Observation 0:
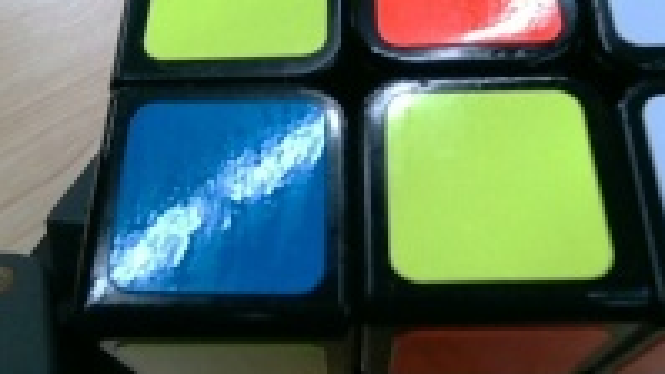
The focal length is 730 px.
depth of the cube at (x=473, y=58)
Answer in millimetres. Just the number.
67
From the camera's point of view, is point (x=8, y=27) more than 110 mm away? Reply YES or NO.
YES
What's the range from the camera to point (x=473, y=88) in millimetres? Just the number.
65
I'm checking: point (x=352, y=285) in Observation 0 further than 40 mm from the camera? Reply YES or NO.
YES
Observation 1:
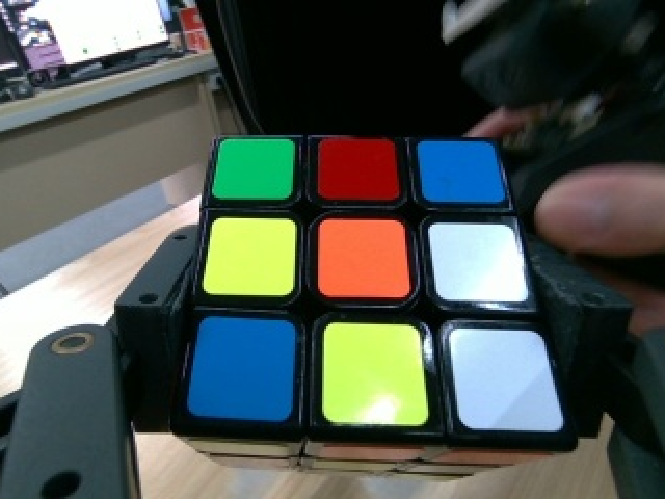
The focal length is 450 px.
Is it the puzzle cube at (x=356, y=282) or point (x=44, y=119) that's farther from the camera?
point (x=44, y=119)
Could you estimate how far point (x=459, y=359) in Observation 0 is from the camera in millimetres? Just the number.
66
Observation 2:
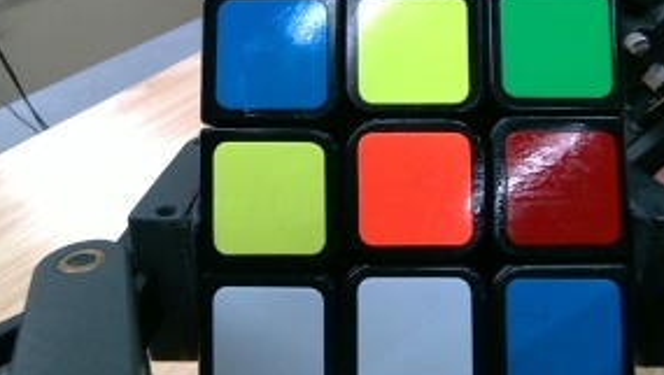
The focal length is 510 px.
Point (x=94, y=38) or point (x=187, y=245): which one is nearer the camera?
point (x=187, y=245)
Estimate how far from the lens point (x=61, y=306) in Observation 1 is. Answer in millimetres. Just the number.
411
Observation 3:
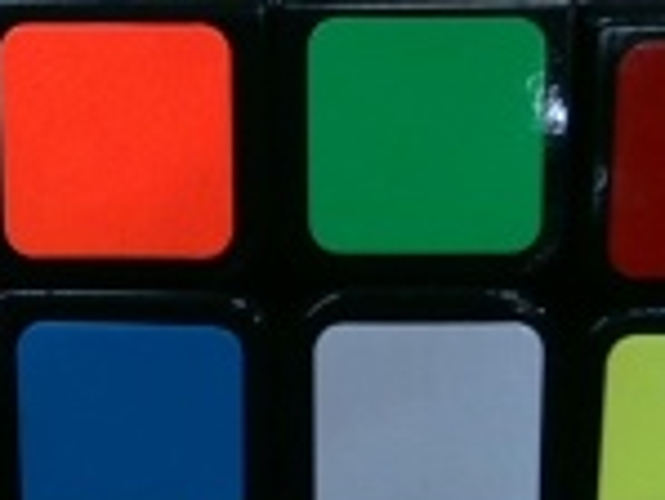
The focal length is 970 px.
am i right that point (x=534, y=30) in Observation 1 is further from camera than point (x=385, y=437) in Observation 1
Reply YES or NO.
YES
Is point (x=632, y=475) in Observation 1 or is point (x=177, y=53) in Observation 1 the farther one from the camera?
point (x=177, y=53) in Observation 1
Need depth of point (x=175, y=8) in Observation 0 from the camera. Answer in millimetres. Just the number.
72
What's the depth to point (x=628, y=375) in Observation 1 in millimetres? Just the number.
69
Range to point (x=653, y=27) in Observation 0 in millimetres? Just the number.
67
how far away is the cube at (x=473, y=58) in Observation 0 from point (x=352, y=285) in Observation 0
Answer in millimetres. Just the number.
24
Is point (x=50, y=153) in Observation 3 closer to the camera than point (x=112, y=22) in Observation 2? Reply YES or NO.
YES
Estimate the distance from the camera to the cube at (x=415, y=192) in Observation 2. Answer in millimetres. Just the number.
76
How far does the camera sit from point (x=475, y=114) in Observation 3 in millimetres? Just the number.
68
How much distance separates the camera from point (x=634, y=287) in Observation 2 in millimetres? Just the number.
73
